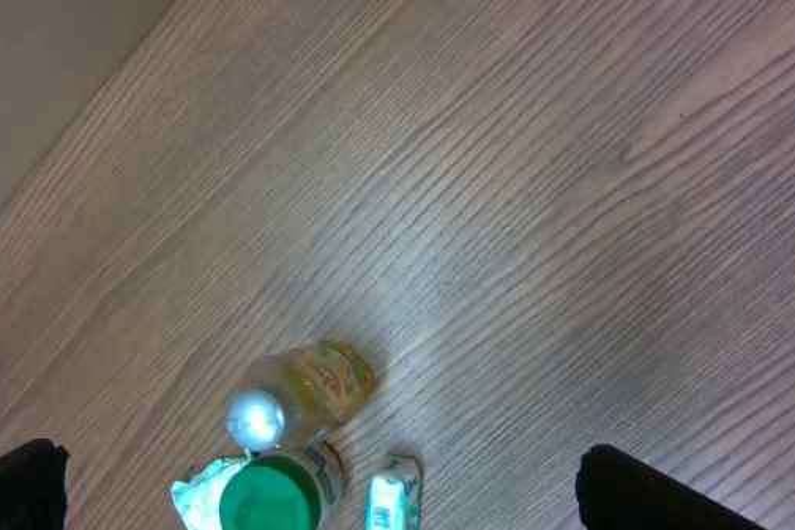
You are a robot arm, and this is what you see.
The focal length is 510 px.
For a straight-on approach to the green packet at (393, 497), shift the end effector 4 centimeters right and 20 centimeters down.
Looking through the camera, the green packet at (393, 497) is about 34 centimeters away.
